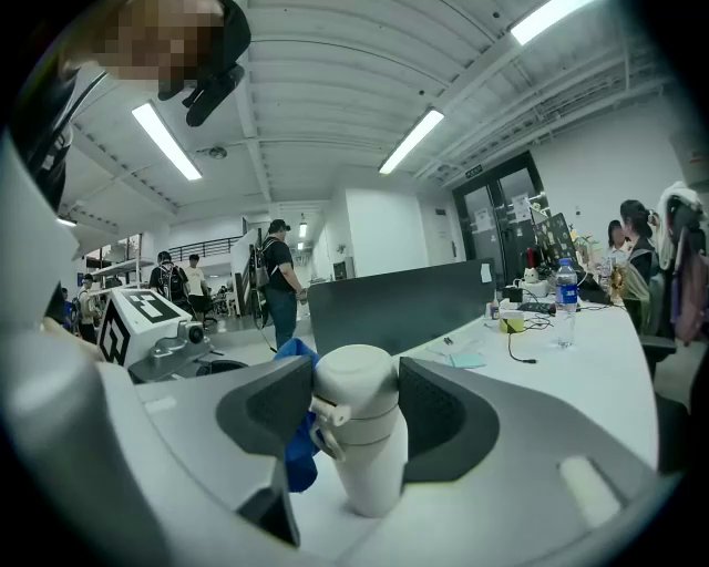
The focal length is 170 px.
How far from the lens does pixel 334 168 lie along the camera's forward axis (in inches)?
103.73

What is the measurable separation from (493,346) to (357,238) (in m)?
2.34

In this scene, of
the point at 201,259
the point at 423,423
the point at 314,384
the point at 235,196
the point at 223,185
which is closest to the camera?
the point at 423,423

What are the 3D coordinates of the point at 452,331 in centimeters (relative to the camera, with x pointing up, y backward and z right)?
(-19.8, -55.2, 35.6)

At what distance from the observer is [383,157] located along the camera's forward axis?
8.135ft

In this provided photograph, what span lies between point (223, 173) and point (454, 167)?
4.22 meters

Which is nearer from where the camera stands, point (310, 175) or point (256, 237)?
point (310, 175)

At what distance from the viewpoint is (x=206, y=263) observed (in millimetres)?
4098

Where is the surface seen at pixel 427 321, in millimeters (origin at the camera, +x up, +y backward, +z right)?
(-140, -504, 228)

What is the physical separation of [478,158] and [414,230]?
1.94 meters

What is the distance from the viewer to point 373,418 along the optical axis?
0.10 m

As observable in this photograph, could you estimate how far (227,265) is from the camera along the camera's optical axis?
455.7cm

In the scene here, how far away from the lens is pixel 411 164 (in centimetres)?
268.0

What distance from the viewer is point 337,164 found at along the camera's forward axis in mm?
2518

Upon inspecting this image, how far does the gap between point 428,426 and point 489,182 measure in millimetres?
4235

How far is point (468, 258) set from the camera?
3.43 m

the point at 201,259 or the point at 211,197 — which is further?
the point at 201,259
